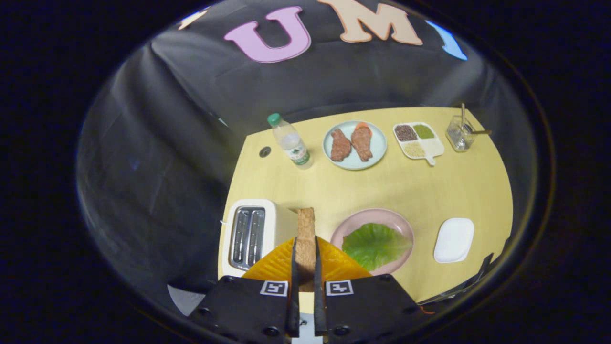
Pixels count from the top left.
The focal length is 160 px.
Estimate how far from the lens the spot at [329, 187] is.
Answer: The camera is 0.467 metres from the spot at [329, 187].
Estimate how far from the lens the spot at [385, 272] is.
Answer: The camera is 0.282 metres from the spot at [385, 272].
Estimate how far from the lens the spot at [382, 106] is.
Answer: The camera is 0.642 metres from the spot at [382, 106].
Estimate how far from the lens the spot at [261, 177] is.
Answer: The camera is 0.570 metres from the spot at [261, 177].
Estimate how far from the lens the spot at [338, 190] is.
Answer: The camera is 0.453 metres from the spot at [338, 190].
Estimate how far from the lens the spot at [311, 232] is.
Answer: The camera is 0.123 metres from the spot at [311, 232].
